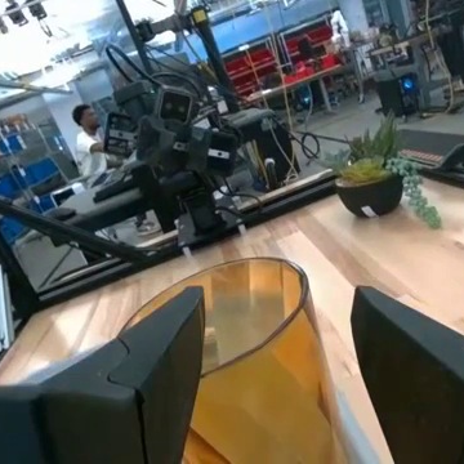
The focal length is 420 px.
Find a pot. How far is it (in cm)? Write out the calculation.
Pixel: (370, 200)
Edges: (340, 199), (402, 195)
Apparent size = √((402 - 340)² + (199 - 195)²) = 62 px
Actual size ≈ 8.8 cm
Distance = focal length × actual size / apparent size = 420 × 8.8 / 62 = 59.6 cm
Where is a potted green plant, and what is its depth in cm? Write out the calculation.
Pixel: (379, 175)
Edges: (344, 204), (416, 170)
Apparent size = √((416 - 344)² + (204 - 170)²) = 80 px
Actual size ≈ 11.1 cm
Distance = focal length × actual size / apparent size = 420 × 11.1 / 80 = 58.3 cm
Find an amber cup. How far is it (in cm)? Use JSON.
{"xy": [253, 382], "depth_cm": 13.4}
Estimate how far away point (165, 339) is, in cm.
7.5
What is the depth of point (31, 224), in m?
0.74
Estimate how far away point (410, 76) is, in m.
4.69
